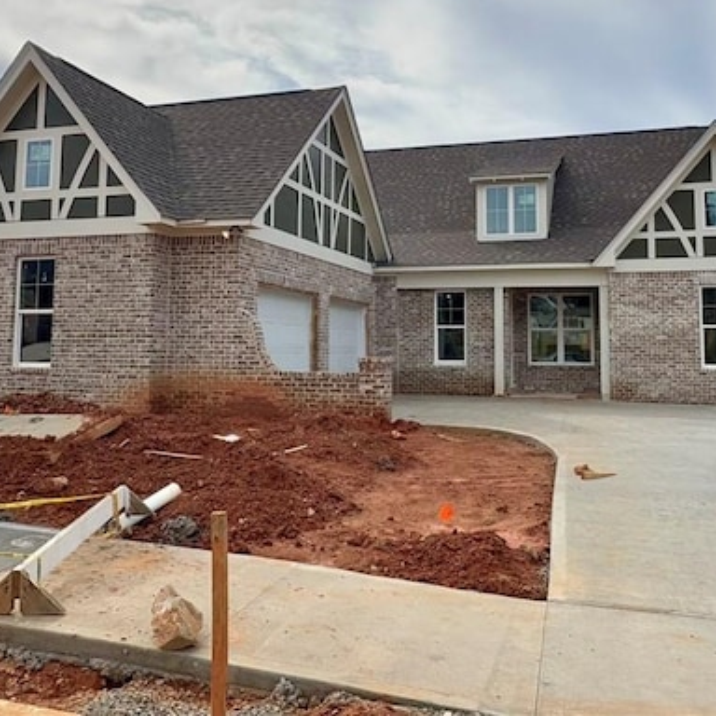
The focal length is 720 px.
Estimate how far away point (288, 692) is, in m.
3.65
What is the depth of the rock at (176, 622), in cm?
397.7
